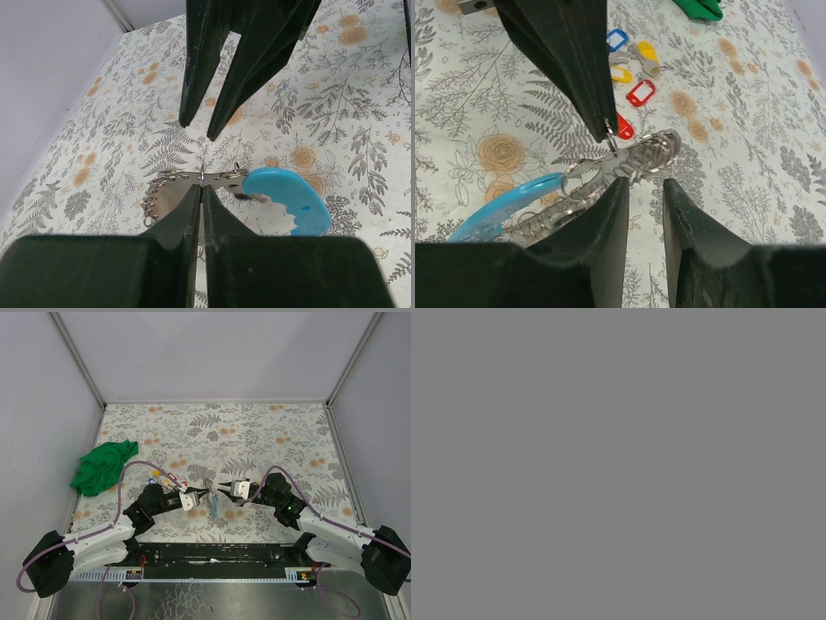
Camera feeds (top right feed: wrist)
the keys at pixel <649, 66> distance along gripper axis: 28.9 centimeters
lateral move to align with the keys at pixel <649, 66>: right 0.3 centimeters
